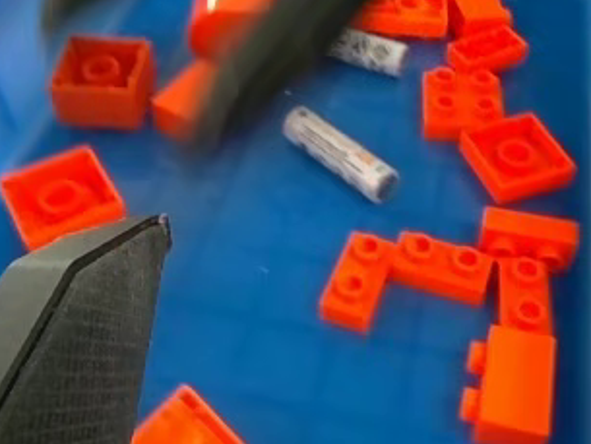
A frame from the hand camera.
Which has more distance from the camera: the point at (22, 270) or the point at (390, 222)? The point at (390, 222).
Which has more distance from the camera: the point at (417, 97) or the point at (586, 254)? The point at (417, 97).
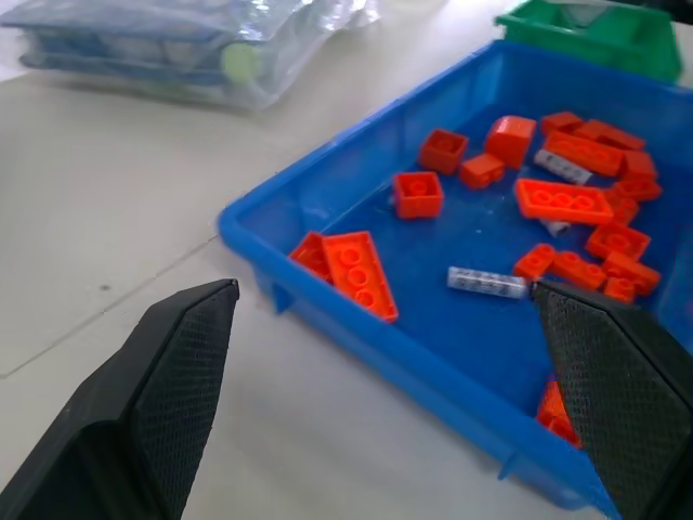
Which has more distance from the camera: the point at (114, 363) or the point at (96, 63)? The point at (96, 63).
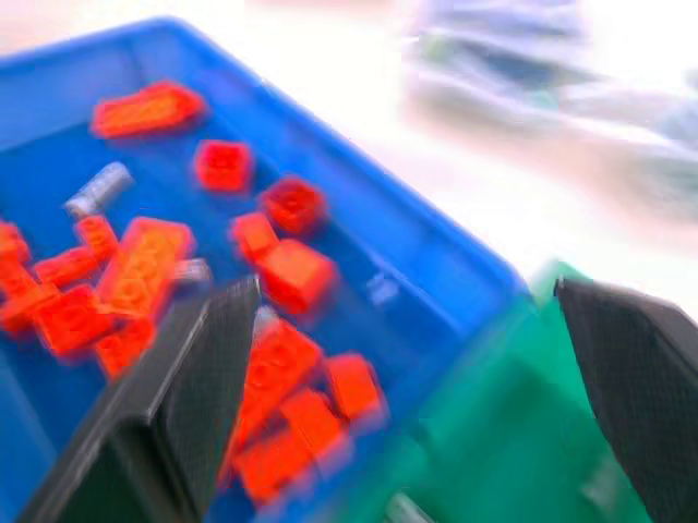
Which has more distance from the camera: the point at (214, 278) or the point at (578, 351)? The point at (214, 278).
